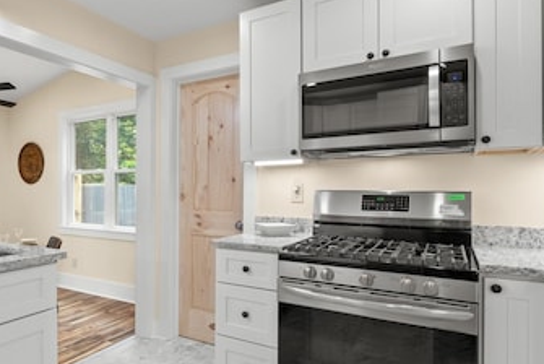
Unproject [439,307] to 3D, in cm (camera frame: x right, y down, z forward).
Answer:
(66, 53, 191)

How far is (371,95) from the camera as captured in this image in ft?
7.87

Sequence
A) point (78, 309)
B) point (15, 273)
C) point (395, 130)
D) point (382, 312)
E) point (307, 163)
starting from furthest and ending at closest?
point (78, 309) → point (307, 163) → point (395, 130) → point (382, 312) → point (15, 273)

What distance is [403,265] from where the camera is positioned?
1.95 m

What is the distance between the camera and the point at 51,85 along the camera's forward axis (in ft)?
16.2

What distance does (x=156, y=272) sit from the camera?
11.2 feet

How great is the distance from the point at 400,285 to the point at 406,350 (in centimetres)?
28

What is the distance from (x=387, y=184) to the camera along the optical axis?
8.90 feet

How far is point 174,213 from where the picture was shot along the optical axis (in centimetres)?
343

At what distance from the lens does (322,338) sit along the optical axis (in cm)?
209

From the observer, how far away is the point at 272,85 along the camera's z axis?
8.79 feet

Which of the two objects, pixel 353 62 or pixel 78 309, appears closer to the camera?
pixel 353 62

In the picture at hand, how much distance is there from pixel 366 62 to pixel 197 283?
7.18 ft

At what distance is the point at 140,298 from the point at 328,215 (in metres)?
1.84

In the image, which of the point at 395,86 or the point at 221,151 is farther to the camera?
the point at 221,151

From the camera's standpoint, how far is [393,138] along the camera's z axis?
2.33m

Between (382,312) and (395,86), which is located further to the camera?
(395,86)

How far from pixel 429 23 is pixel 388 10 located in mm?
219

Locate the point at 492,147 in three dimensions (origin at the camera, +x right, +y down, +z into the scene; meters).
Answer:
(1.02, -0.17, 2.26)

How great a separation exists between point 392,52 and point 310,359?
5.52ft

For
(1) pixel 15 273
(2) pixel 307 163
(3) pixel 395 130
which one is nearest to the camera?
(1) pixel 15 273

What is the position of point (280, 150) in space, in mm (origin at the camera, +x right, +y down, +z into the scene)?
(16, -206, 2662)

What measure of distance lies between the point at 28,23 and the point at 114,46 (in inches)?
31.2
